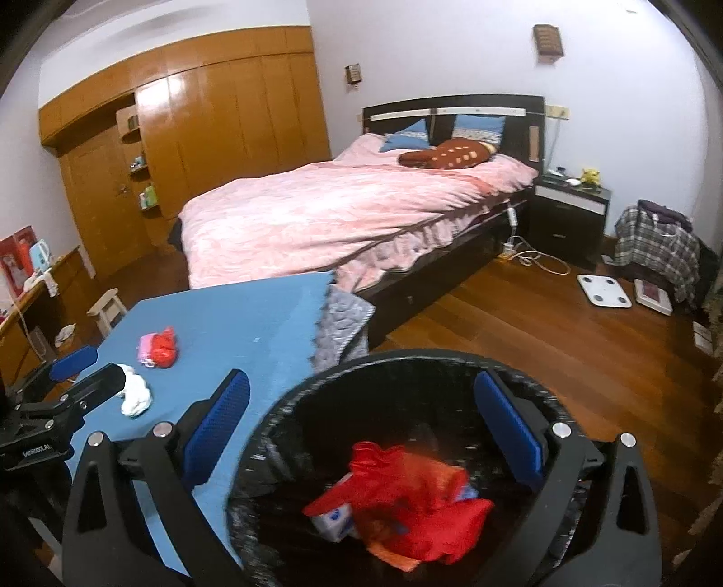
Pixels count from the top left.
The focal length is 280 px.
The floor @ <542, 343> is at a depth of 36 in.
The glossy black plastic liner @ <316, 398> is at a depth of 12 in.
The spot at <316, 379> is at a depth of 12 in.
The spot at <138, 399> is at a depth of 11 in.
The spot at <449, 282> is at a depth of 49 in.
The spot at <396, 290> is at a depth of 40 in.
